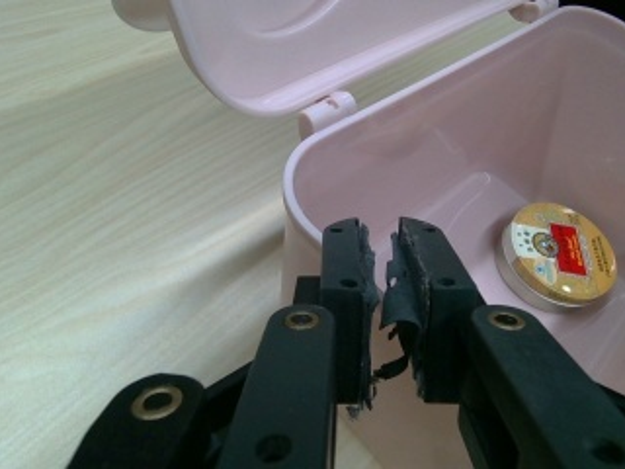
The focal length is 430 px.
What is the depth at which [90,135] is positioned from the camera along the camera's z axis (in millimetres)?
289

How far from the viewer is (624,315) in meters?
0.254

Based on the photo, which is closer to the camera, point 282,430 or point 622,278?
point 282,430

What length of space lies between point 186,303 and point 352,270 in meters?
0.169

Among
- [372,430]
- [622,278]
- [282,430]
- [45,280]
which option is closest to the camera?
[282,430]

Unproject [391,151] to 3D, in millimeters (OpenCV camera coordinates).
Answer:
(35, -36, 182)

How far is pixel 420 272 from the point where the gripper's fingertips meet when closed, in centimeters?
2.9

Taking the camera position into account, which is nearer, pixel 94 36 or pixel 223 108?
pixel 223 108

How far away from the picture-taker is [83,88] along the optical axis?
0.312 metres

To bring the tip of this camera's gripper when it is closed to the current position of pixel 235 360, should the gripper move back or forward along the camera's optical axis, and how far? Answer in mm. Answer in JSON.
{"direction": "forward", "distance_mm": 106}

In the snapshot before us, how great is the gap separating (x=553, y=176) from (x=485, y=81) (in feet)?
0.366

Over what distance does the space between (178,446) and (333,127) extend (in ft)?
0.306

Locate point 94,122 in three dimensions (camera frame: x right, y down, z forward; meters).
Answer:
(-0.146, -0.076, 0.296)

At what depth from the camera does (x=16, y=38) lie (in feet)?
1.092

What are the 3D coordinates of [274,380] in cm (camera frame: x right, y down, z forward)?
(-0.5, 2.0, 6.0)

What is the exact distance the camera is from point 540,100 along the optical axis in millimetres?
250

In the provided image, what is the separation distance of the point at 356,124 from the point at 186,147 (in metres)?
0.187

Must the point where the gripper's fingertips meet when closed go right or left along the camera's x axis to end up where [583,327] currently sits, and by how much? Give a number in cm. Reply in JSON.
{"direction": "right", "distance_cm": 14.9}

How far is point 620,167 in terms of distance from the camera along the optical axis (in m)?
0.238

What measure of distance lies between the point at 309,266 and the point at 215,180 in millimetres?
185

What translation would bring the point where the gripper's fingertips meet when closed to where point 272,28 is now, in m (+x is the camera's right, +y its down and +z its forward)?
(-0.030, -0.071, 0.019)

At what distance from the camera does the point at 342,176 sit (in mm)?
163

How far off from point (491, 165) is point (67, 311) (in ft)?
0.906

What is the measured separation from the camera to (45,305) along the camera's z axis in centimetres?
22.4

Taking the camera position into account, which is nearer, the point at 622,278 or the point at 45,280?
the point at 45,280

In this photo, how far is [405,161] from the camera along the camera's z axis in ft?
0.660

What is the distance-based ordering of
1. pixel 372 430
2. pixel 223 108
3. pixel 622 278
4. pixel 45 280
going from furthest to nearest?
pixel 223 108
pixel 622 278
pixel 45 280
pixel 372 430
